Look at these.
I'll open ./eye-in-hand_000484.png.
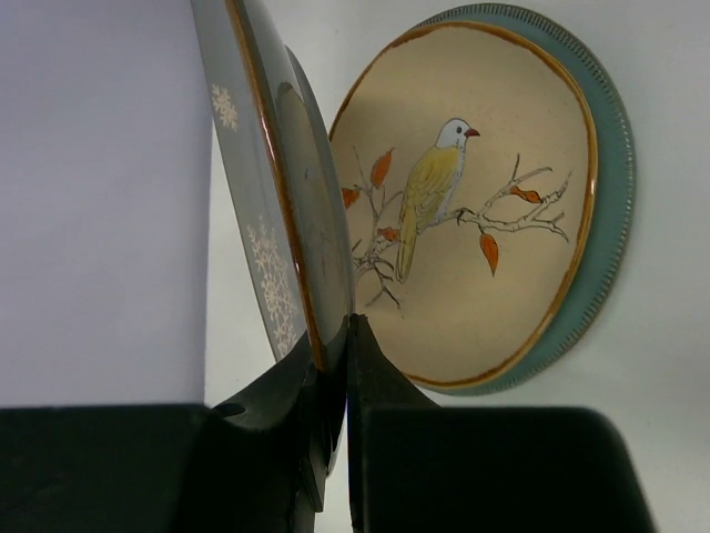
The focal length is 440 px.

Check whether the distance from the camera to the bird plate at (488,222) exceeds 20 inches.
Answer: no
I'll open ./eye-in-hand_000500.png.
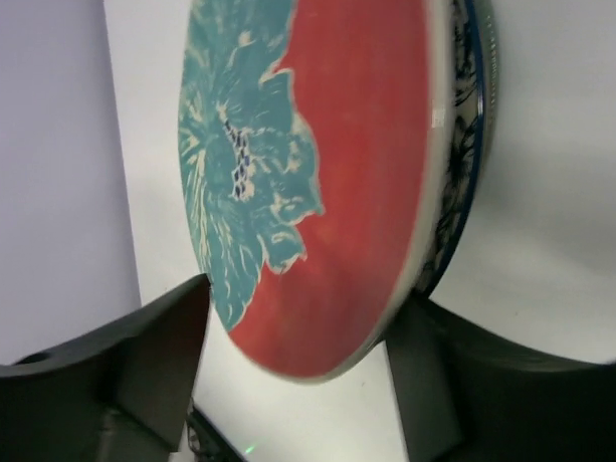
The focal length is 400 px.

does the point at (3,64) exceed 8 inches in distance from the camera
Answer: yes
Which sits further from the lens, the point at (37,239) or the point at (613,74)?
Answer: the point at (37,239)
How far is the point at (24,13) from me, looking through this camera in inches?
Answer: approximately 17.6 inches
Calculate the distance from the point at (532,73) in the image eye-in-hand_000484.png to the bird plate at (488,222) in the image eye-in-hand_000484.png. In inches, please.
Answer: approximately 2.9 inches
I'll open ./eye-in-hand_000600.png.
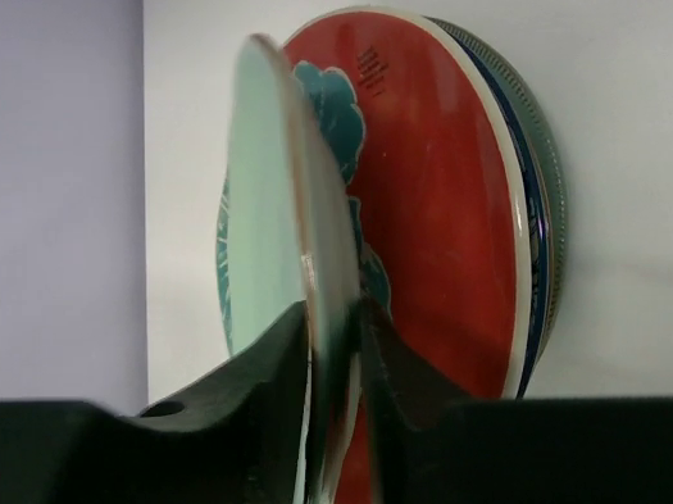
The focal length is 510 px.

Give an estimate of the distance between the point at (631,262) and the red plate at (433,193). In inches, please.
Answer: approximately 3.2 inches
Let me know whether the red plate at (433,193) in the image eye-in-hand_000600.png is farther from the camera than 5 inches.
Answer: yes
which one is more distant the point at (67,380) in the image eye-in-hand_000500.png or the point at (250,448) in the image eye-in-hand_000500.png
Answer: the point at (250,448) in the image eye-in-hand_000500.png
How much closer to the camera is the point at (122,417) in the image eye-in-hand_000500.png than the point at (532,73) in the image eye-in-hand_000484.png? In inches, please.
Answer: 5.0 inches
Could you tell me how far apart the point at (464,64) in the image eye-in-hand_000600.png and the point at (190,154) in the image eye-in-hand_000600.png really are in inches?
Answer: approximately 15.0 inches
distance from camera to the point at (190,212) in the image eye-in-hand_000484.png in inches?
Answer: approximately 22.8 inches
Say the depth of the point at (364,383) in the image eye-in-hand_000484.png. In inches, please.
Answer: approximately 3.5 inches
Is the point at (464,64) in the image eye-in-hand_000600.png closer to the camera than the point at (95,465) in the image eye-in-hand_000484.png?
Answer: no
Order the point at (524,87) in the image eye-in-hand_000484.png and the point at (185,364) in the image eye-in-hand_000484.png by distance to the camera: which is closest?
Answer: the point at (524,87) in the image eye-in-hand_000484.png
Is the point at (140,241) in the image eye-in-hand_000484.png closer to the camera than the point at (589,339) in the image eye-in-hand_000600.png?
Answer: no
